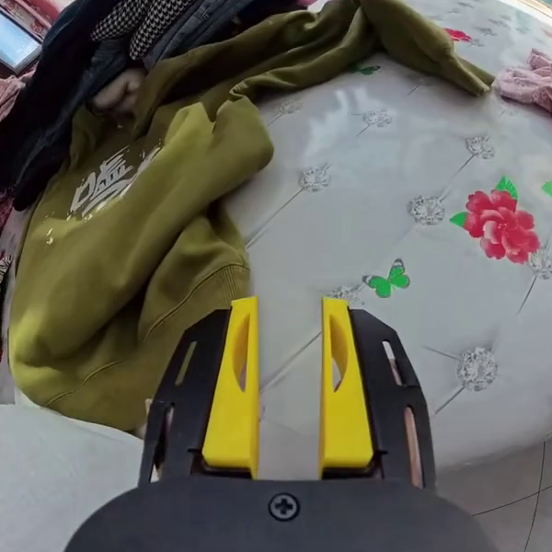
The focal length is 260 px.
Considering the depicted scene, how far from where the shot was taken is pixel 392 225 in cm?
19.4

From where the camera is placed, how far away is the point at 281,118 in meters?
0.279

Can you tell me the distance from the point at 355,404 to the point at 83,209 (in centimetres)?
49.8

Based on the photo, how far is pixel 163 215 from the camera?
215mm

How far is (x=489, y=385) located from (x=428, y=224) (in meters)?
0.129

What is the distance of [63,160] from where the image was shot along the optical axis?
526 mm

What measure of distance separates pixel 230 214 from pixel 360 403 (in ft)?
0.719

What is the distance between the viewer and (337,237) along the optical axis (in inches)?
8.11

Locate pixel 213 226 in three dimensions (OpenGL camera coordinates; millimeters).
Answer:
(-58, 47, -239)

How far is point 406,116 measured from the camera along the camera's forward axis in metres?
0.227

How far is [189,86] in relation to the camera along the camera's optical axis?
379 millimetres

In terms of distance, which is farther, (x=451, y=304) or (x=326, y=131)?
(x=326, y=131)

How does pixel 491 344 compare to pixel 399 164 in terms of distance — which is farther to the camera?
pixel 399 164

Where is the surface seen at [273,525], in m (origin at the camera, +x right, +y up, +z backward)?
(0.000, -0.048, -0.035)

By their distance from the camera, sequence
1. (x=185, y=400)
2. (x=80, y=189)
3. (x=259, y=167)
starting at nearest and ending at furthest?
(x=185, y=400) → (x=259, y=167) → (x=80, y=189)

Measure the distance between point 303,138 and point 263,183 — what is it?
2.68 inches

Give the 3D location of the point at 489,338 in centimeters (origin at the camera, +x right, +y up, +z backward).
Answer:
(15.0, -3.9, -14.0)

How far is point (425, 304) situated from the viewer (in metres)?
0.166

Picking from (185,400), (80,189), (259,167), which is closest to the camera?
(185,400)

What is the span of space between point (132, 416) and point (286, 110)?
0.375m

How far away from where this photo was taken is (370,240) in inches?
7.73

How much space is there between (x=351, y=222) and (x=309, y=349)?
0.108 metres

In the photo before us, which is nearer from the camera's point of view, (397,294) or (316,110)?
(397,294)
